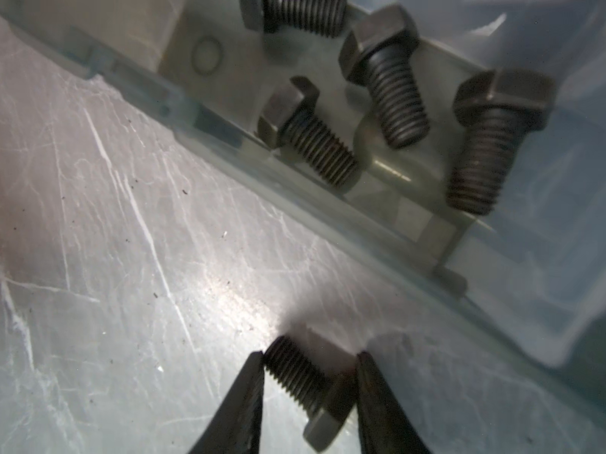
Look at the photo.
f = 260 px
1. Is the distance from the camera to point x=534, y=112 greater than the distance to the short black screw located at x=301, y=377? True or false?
False
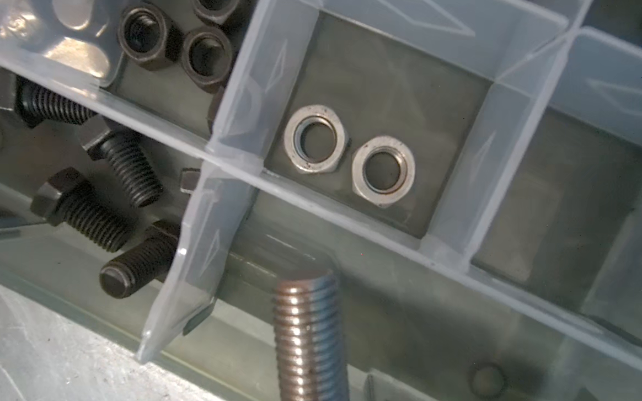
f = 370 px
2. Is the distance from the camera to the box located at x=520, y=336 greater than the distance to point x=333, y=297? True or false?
True
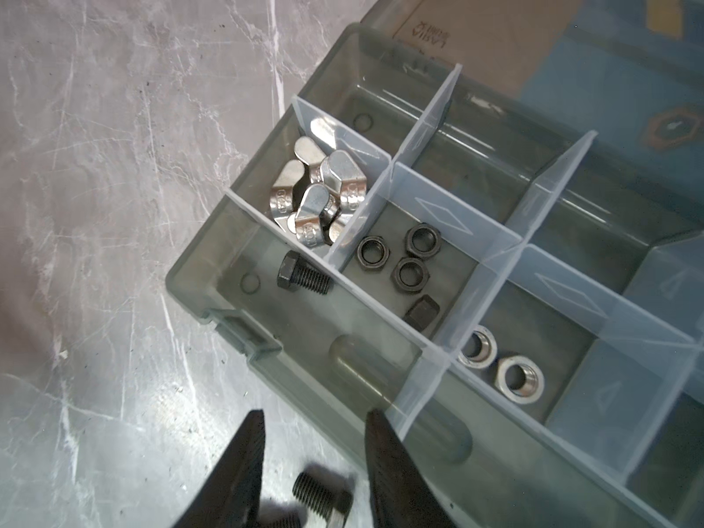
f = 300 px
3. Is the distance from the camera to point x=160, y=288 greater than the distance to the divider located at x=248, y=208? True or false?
True
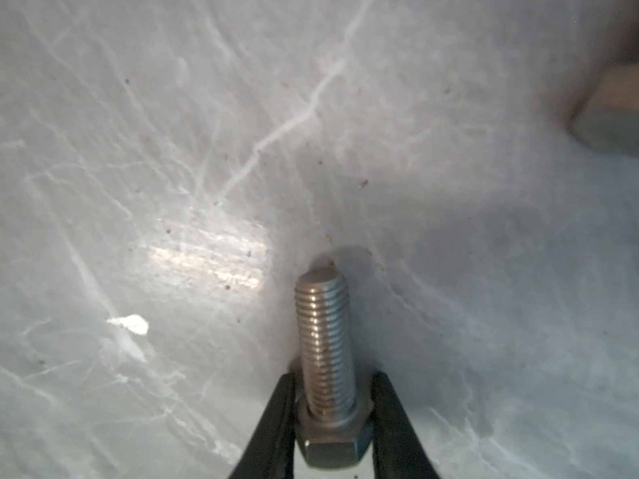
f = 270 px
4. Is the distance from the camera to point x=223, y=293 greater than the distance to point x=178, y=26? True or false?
True
